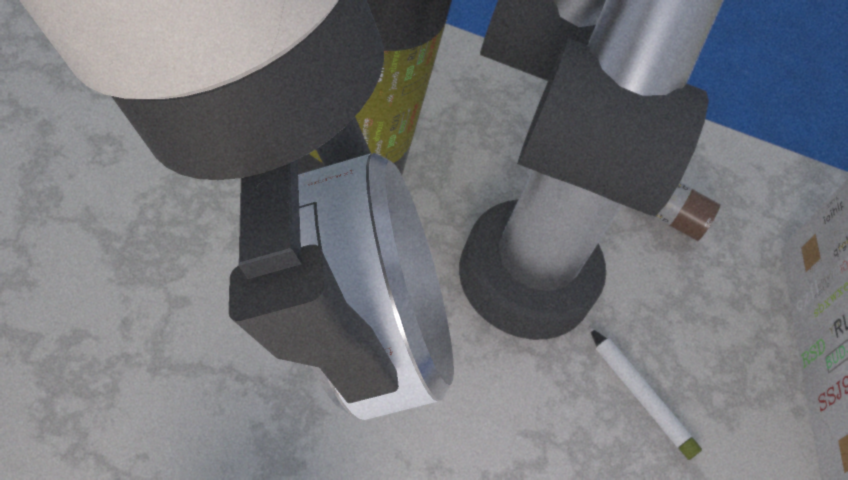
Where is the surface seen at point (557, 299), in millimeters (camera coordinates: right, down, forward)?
(89, 40, 594)

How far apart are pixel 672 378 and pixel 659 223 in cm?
13.3

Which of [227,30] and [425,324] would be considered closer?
[227,30]

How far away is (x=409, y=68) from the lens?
54.2 cm

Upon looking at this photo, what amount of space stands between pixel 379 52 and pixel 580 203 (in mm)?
312

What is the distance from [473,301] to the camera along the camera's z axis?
61.0cm

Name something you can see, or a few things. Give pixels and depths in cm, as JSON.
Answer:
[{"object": "can", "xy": [381, 275], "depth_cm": 25.8}]

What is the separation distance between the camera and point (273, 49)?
0.610ft

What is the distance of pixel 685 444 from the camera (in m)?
0.580

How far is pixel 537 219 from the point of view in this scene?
21.53 inches

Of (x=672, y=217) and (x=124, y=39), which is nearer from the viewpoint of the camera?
(x=124, y=39)

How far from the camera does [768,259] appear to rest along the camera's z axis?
0.696 metres

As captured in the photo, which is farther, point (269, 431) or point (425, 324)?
point (269, 431)

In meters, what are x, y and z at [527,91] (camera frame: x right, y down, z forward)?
(0.087, -0.124, 0.747)

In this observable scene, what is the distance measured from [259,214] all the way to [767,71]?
1.840 metres

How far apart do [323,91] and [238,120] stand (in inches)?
0.81

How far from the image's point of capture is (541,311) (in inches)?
23.08

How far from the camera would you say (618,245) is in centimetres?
67.5
